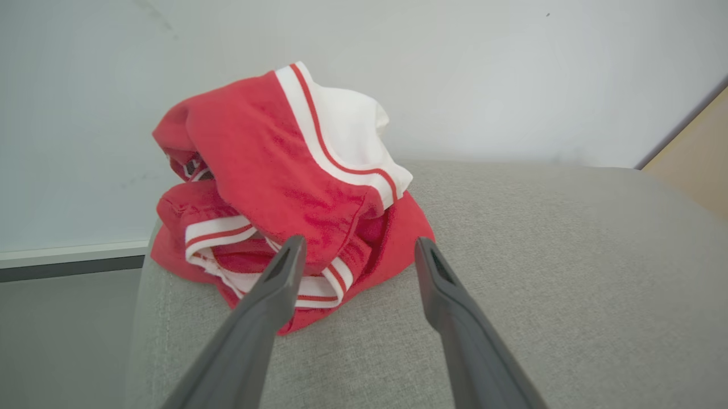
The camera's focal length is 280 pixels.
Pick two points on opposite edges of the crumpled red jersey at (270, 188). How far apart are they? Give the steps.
Physical span ≈ 13.8 cm
Edge pixels: (230, 84), (321, 318)
Span in pixels = √((321 − 230)² + (318 − 84)²) = 251 px
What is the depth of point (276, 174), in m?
0.128
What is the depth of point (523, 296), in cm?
20.9
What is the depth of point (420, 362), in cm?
16.4
